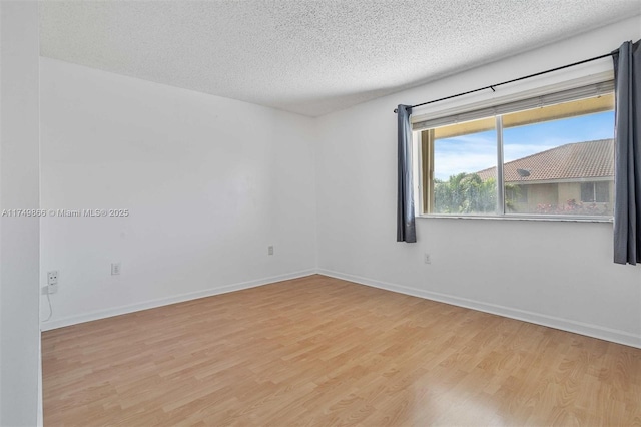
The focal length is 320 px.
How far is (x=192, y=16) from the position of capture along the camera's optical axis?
219cm

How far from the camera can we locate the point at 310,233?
475 cm

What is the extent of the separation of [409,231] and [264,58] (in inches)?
89.2

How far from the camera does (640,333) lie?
2.26 meters

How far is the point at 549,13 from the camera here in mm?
2205

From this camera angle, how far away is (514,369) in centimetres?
200

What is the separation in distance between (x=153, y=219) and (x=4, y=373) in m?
2.44

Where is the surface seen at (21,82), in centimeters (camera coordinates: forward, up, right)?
(108, 45, -102)

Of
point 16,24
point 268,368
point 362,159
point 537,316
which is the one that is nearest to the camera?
point 16,24

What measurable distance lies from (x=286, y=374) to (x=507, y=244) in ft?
7.40

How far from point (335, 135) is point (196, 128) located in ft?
6.07

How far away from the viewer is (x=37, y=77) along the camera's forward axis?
114 cm

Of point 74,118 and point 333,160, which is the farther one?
point 333,160

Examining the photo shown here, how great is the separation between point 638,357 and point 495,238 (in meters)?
1.23

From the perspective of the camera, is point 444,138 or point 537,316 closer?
point 537,316

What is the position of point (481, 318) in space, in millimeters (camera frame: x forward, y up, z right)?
(2871, -946, 1454)

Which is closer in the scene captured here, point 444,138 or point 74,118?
point 74,118

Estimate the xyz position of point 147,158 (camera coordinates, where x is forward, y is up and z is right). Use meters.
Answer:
(3.29, 0.57, -1.79)

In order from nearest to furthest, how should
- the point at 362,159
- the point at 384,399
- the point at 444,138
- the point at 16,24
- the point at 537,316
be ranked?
the point at 16,24
the point at 384,399
the point at 537,316
the point at 444,138
the point at 362,159

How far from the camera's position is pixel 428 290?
11.5ft

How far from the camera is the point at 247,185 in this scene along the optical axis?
4090mm

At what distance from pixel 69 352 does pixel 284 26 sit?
283 cm

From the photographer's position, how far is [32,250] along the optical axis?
113cm
